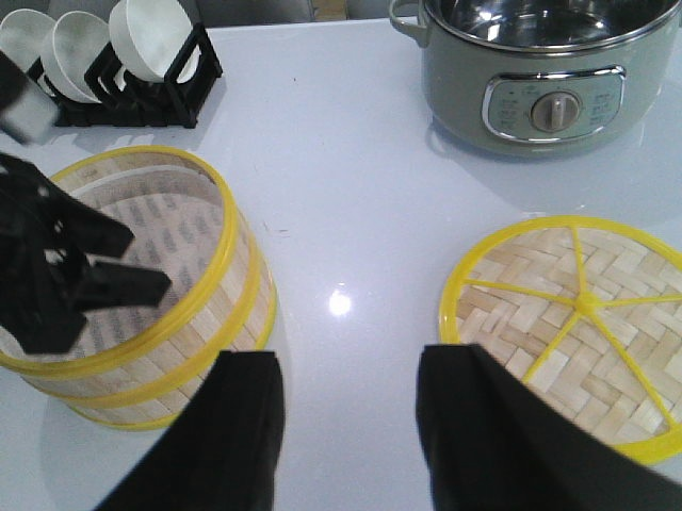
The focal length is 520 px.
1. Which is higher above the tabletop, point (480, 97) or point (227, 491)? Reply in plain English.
The one that's higher is point (227, 491).
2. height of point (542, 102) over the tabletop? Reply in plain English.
Measured up from the tabletop, point (542, 102) is at 9.8 cm.
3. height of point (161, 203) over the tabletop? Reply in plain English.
Measured up from the tabletop, point (161, 203) is at 9.2 cm.
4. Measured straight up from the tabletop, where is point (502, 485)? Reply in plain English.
Measured up from the tabletop, point (502, 485) is at 34.7 cm.
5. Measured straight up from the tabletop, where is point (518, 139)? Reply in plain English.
Relative to the tabletop, the height of point (518, 139) is 5.3 cm.
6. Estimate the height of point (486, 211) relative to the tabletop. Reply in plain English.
Point (486, 211) is 0.0 cm above the tabletop.
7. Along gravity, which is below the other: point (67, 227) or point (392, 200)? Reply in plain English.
The one that's lower is point (392, 200).
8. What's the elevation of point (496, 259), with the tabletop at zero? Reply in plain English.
Measured up from the tabletop, point (496, 259) is at 2.4 cm.
